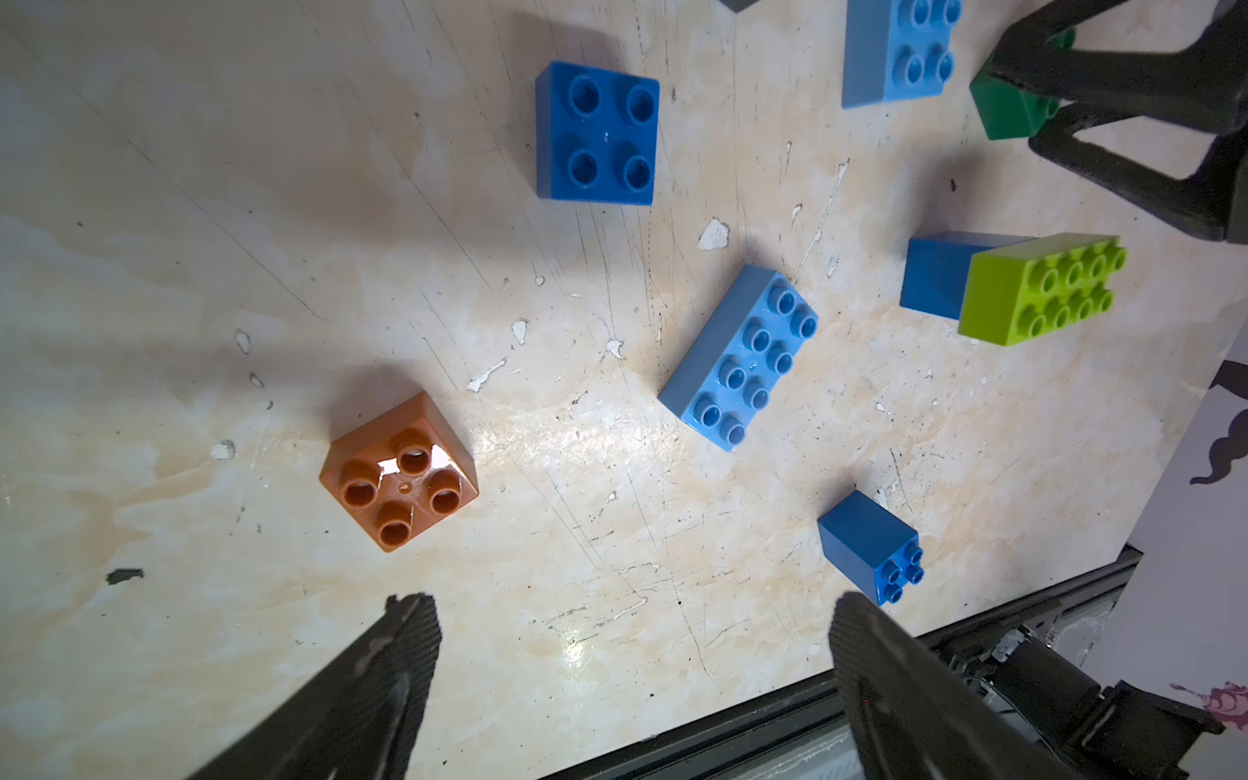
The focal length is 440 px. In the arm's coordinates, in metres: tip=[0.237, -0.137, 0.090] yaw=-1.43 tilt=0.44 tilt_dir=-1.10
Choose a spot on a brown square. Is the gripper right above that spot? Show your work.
Brown square: at (400, 472)
Spot straight below the gripper: (543, 450)
Gap right in the image ≈ -0.045 m
Gap up in the image ≈ 0.012 m, ignoring height (the point only appears below the landing spot because of the viewpoint)
Image right, in the arm's axes = (cos(yaw), sin(yaw)) = (cos(-1.43), sin(-1.43)) = (0.140, -0.990)
Image up, in the arm's axes = (-sin(yaw), cos(yaw)) = (0.990, 0.140)
Move = gap right * image right + gap up * image up = -0.045 * (0.140, -0.990) + 0.012 * (0.990, 0.140) = (0.006, 0.046) m
Goal = tip + move = (0.237, -0.137) + (0.006, 0.046) = (0.243, -0.091) m
Distance to move = sqrt(0.006^2 + 0.046^2) = 0.046 m
Lined up (within 0.02 m)? 0.046 >= 0.02, so no
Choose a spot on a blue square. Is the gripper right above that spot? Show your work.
Blue square: at (595, 106)
Spot straight below the gripper: (543, 450)
Gap right in the image ≈ 0.015 m
Gap up in the image ≈ 0.103 m
Image right, in the arm's axes = (cos(yaw), sin(yaw)) = (cos(-1.43), sin(-1.43)) = (0.140, -0.990)
Image up, in the arm's axes = (-sin(yaw), cos(yaw)) = (0.990, 0.140)
Move = gap right * image right + gap up * image up = 0.015 * (0.140, -0.990) + 0.103 * (0.990, 0.140) = (0.104, 0.000) m
Goal = tip + move = (0.237, -0.137) + (0.104, 0.000) = (0.341, -0.137) m
Distance to move = sqrt(0.104^2 + 0.000^2) = 0.104 m
Lined up (within 0.02 m)? 0.104 >= 0.02, so no
